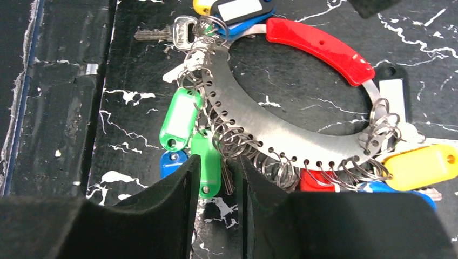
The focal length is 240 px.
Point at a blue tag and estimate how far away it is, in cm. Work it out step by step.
Location: (172, 160)
Edge pixels: (160, 170), (181, 151)
Size in pixels = √((181 − 160)² + (170 − 151)²) = 28 px
Real size ≈ 2.0 cm
Depth = focal length × real size ÷ size in pixels = 240 × 2.0 ÷ 28 = 17.1 cm
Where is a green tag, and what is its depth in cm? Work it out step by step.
Location: (175, 133)
Edge pixels: (169, 150), (191, 91)
Size in pixels = √((191 − 169)² + (150 − 91)²) = 63 px
Real size ≈ 4.6 cm
Depth = focal length × real size ÷ size in pixels = 240 × 4.6 ÷ 63 = 17.5 cm
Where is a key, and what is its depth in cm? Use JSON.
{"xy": [174, 33], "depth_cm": 18.2}
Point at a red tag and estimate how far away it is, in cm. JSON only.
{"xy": [309, 184], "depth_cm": 15.0}
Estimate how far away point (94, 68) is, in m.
0.19
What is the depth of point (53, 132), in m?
0.19
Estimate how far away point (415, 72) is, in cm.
15.8
